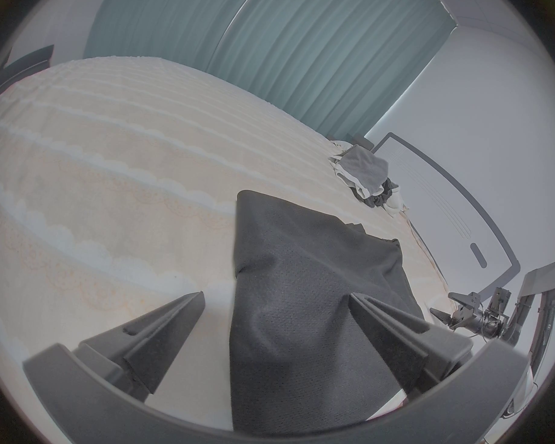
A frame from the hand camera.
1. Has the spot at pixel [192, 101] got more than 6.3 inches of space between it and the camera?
Yes
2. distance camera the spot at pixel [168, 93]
Maybe 23.5 centimetres.
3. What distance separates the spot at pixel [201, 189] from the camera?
13.3 centimetres.
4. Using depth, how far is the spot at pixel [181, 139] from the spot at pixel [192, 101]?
Around 19.6 centimetres.
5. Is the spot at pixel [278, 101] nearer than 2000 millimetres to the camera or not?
Yes
